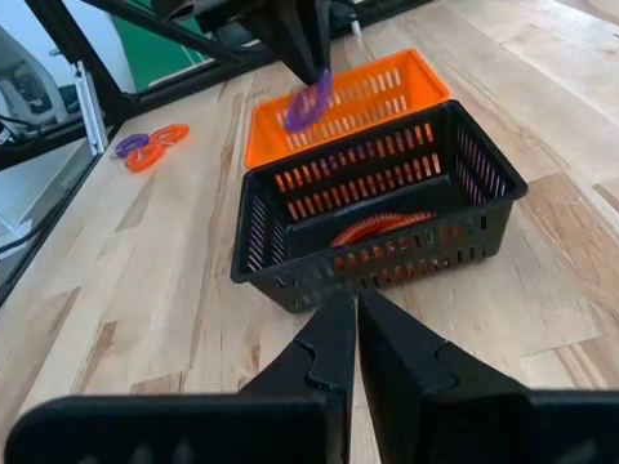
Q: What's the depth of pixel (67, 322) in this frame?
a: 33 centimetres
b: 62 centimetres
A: a
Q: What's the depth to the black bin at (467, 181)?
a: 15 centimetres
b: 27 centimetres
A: b
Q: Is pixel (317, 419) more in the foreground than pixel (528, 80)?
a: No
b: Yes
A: b
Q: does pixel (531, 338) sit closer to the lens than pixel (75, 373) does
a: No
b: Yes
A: b
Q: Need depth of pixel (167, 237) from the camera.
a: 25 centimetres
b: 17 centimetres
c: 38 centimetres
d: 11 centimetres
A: c
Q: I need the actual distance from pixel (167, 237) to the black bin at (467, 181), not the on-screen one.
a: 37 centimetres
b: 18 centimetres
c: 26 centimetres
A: c
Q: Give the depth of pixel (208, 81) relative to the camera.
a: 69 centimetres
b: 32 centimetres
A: a
